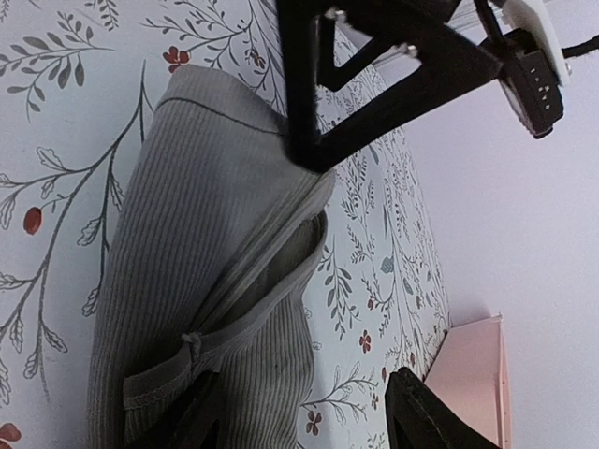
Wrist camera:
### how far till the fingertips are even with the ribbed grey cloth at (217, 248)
Around 28 mm.

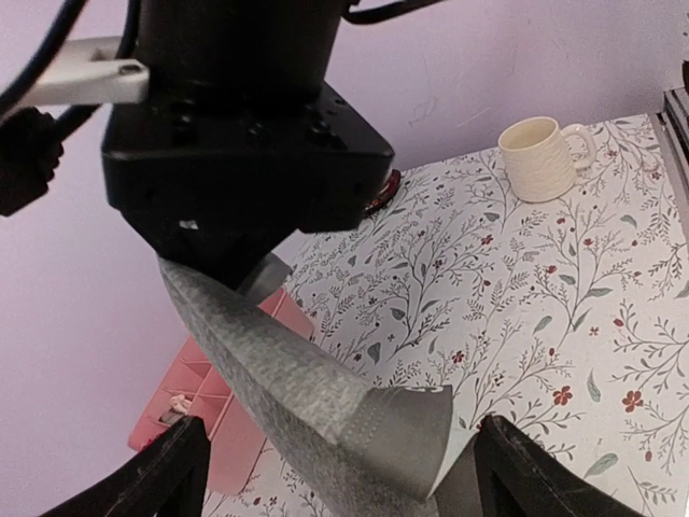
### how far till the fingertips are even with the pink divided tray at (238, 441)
Around 192 mm.

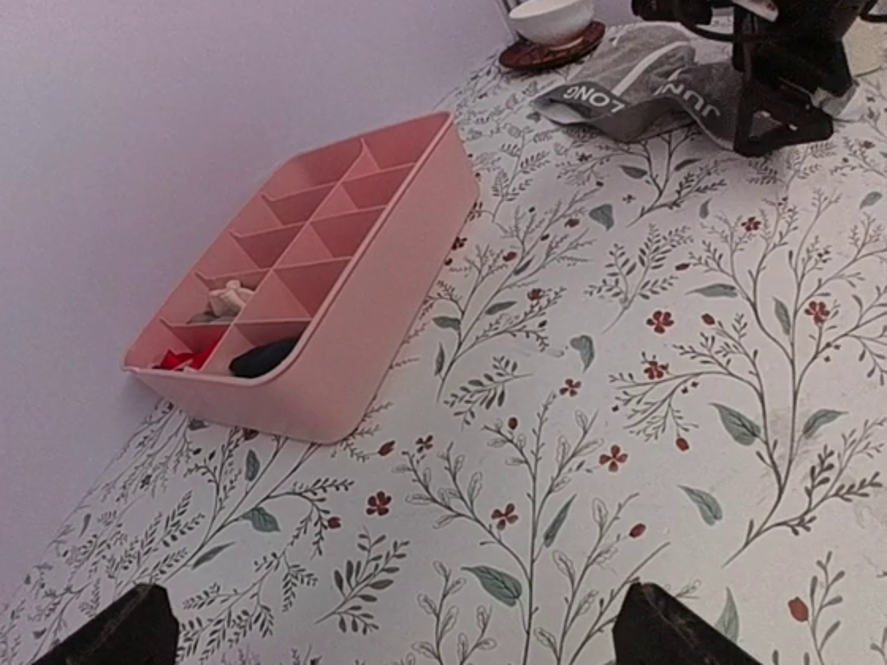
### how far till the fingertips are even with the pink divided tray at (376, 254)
Around 288 mm.

